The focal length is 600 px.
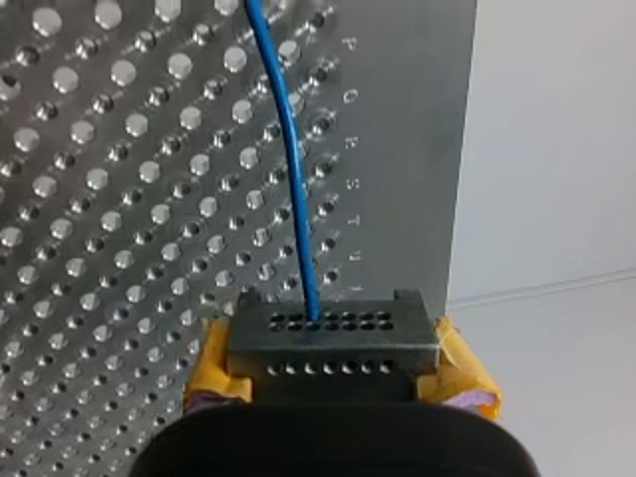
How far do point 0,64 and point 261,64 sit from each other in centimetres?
8.9

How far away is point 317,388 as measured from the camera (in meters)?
0.119

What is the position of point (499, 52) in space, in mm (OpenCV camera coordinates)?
(294, -300, 980)

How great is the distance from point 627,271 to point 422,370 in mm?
1381

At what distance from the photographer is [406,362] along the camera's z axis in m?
0.117

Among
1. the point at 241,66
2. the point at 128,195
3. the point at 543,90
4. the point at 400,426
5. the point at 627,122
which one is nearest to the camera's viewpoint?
the point at 400,426

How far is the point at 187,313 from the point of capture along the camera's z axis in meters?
0.289

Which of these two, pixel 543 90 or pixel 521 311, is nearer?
pixel 543 90

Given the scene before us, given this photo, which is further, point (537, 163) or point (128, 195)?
point (537, 163)

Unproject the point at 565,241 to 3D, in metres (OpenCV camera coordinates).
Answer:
(0.513, 0.006, 1.243)

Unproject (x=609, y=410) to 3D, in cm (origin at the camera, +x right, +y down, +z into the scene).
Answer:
(50.2, 29.7, 102.7)

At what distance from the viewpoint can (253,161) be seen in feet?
0.818

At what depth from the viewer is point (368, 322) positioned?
0.123 meters

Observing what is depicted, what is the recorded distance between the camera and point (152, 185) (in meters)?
0.245

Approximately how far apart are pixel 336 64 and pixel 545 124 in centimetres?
94.1

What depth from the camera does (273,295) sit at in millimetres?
292

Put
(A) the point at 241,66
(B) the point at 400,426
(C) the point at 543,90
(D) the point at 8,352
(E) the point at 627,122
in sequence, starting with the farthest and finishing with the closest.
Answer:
(E) the point at 627,122
(C) the point at 543,90
(D) the point at 8,352
(A) the point at 241,66
(B) the point at 400,426

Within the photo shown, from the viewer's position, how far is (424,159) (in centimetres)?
26.4

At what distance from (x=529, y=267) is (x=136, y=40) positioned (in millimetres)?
1178

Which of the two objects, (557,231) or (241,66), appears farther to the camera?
(557,231)

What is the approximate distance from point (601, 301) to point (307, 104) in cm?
119.1

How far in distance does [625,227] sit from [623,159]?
0.561ft

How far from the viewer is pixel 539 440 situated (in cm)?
98.7
